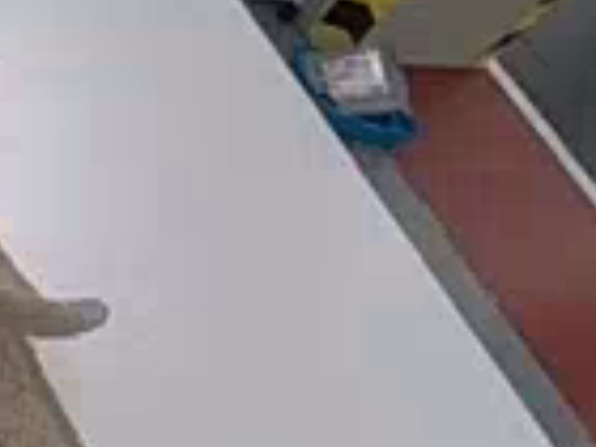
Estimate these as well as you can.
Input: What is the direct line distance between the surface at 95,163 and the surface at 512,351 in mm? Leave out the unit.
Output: 1866
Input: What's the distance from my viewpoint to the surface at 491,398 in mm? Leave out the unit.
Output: 442
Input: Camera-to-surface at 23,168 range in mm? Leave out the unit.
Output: 347
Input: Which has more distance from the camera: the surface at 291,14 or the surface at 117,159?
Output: surface at 291,14
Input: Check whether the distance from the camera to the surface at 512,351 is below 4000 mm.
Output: yes
